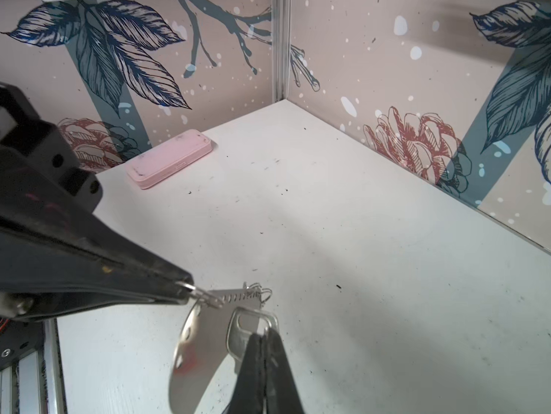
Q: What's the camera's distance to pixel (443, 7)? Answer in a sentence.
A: Relative to the camera, pixel (443, 7) sits at a depth of 45 cm.
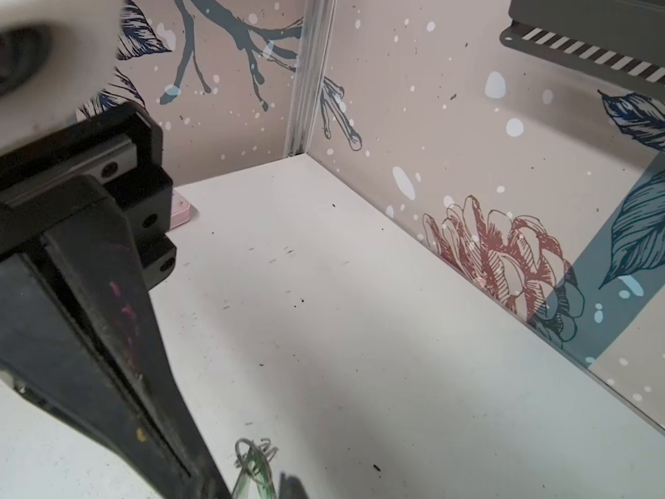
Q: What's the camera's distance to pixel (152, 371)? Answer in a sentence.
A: Relative to the camera, pixel (152, 371) sits at a depth of 10 cm.
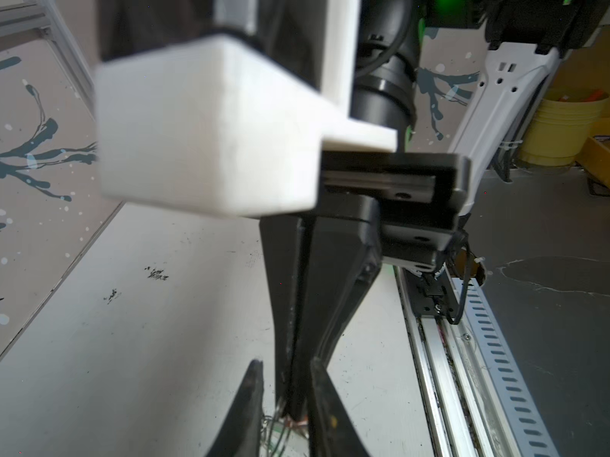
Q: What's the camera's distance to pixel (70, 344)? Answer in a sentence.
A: Relative to the camera, pixel (70, 344) sits at a depth of 44 cm.
